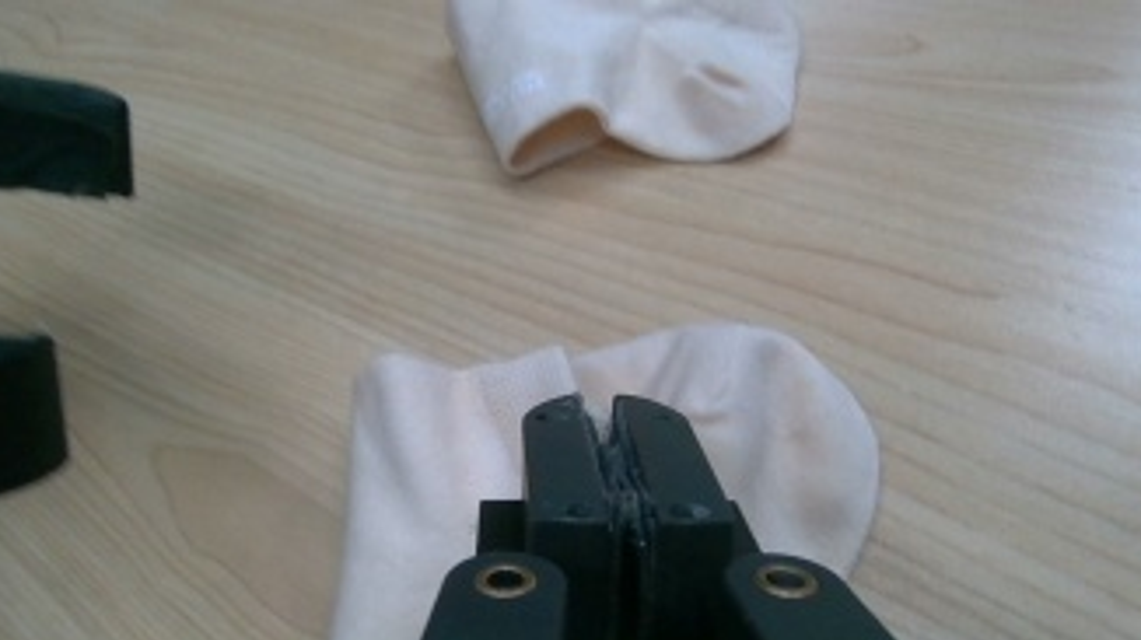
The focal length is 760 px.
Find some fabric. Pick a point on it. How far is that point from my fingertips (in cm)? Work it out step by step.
Where the fingertips would meet: pixel (597, 477), depth ≈ 11.2 cm
Fabric: pixel (666, 75), depth ≈ 21.2 cm
Forward = object depth - fingertip depth = 21.2 - 11.2 = 10.0 cm
Right of the fingertips ≈ 2.8 cm
Down from the fingertips ≈ -10.5 cm
Distance = √(forward² + right² + down²) = √(10.0² + 2.8² + (-10.5)²) = 14.8 cm
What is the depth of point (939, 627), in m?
0.127
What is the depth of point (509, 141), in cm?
20.5
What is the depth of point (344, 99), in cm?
26.3
